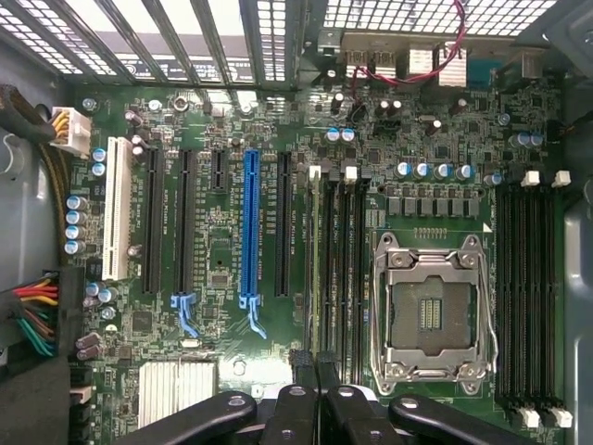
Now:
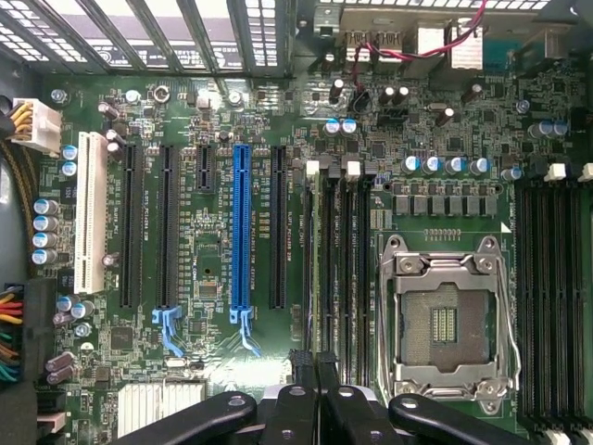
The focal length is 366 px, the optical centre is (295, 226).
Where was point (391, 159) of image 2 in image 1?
[385, 165]
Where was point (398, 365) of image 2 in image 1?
[389, 349]
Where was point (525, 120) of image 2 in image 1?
[506, 131]
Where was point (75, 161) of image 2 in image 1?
[104, 163]
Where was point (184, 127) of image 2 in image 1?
[200, 133]
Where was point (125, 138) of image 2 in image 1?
[148, 143]
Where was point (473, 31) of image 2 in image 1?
[458, 54]
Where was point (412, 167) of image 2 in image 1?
[404, 172]
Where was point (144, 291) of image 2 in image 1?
[162, 279]
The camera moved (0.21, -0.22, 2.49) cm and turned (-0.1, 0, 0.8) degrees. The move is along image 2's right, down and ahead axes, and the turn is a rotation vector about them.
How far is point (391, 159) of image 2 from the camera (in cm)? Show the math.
Match in image 1: (385, 165)
Lens distortion: small
Without the rotation = (385, 165) rotated by (0.1, 0, -0.8) degrees = (384, 163)
Parallax in x = 384 - 391 = -7 px, too small to triangulate
Depth ≈ 21.3 cm
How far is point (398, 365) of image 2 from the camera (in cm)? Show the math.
Match in image 1: (389, 349)
Lens distortion: small
Without the rotation = (389, 349) rotated by (0.1, 0, -0.8) degrees = (391, 347)
Parallax in y = 347 - 365 = -18 px
Pixels from centre = 347 - 226 = 121 px
Depth = (focal length × move down - pixels from centre × move ahead) / parallax = (366 × (-0.22) - 121 × 2.49) / (-18) = (-80.52 - 301.29) / (-18) = -381.81 / (-18) = 21.2 cm
